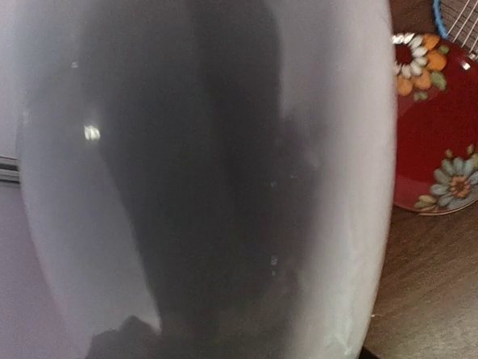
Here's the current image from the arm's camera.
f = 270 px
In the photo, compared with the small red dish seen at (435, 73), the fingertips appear lower.
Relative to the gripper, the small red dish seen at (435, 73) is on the right.
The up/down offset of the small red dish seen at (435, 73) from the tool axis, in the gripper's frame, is 9.3 cm up.
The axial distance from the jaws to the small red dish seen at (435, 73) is 13.0 cm.
